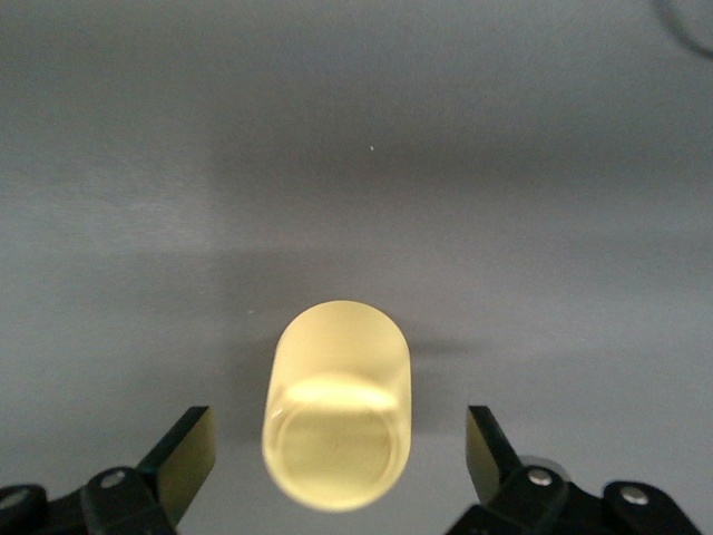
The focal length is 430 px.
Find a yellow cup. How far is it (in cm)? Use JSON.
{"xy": [338, 411], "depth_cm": 15.5}
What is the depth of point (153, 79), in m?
0.219
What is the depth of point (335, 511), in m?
0.255
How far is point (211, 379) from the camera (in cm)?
24.2
